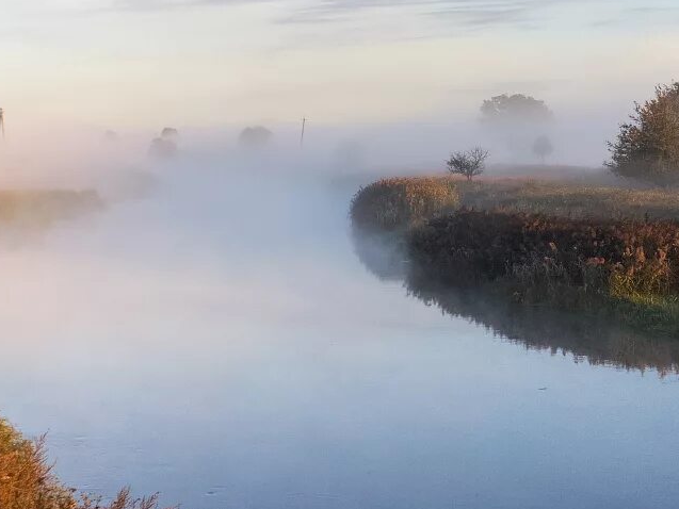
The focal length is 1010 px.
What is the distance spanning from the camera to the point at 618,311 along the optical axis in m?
20.8

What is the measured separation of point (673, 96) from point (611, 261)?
45117 mm

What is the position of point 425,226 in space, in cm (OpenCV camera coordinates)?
(307, -101, 3564)

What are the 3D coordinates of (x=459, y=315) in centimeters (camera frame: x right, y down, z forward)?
(278, 139, 2326)

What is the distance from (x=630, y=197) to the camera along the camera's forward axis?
42.6m

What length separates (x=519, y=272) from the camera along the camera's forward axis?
24631mm

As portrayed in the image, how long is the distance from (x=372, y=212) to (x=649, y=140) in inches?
610

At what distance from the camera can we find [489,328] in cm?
2136

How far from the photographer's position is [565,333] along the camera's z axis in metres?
20.1

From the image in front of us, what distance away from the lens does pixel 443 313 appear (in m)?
23.7

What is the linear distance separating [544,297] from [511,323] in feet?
6.08

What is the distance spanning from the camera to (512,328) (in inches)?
835

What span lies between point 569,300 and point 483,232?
7301mm

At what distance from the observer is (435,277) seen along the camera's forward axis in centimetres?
2906

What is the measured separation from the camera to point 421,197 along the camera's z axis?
148 feet

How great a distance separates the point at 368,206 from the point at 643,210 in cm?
1532

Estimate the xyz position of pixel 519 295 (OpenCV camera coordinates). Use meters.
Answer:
(4.27, 0.96, 23.84)
